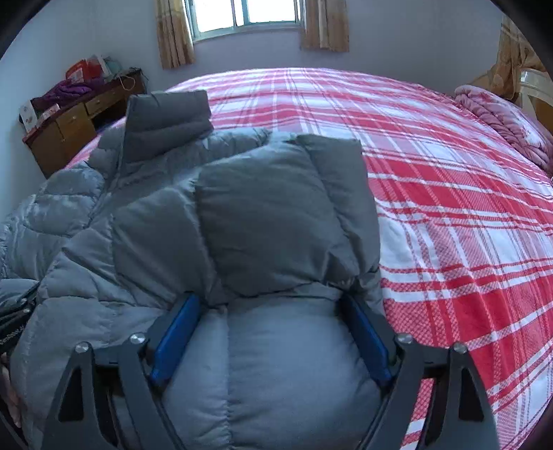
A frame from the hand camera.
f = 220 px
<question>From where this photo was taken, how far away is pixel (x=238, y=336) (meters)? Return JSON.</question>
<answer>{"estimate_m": 0.091}</answer>
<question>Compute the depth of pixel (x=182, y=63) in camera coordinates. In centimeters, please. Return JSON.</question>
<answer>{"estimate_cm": 136.1}</answer>
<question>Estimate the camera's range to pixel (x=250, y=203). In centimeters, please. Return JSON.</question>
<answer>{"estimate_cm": 11.8}</answer>
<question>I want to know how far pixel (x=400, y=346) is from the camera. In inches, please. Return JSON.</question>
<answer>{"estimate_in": 2.5}</answer>
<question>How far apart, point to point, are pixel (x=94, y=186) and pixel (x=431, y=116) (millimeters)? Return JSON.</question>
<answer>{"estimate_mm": 658}</answer>
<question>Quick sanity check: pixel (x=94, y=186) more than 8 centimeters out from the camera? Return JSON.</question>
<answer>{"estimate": true}</answer>
